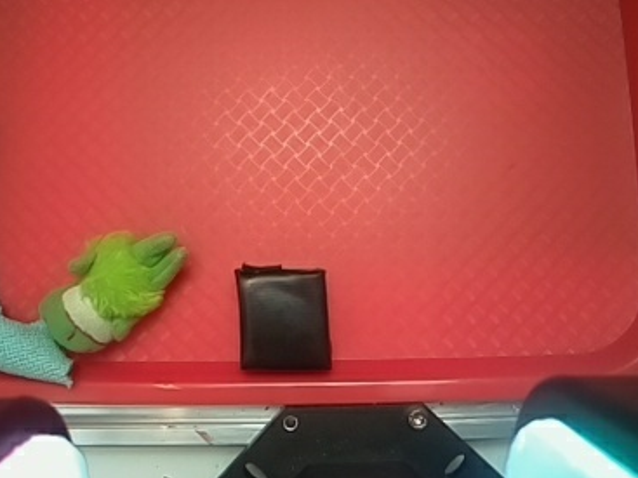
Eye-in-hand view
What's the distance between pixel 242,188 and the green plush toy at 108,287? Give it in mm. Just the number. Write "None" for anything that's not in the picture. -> 84
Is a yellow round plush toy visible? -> No.
